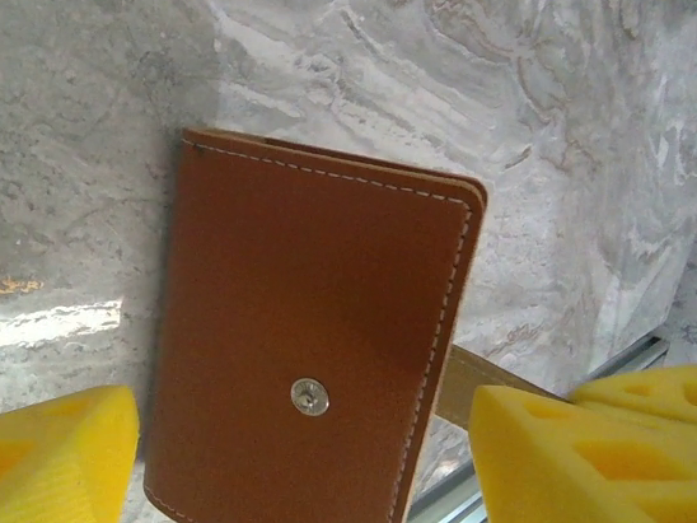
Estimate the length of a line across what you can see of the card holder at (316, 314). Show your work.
Real span ≈ 8.4 cm
Opposite edges: (159, 324), (484, 364)
Apparent span = √((484 - 159)² + (364 - 324)²) = 327 px
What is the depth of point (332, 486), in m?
0.117
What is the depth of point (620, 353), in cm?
51.2
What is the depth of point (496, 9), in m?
0.201
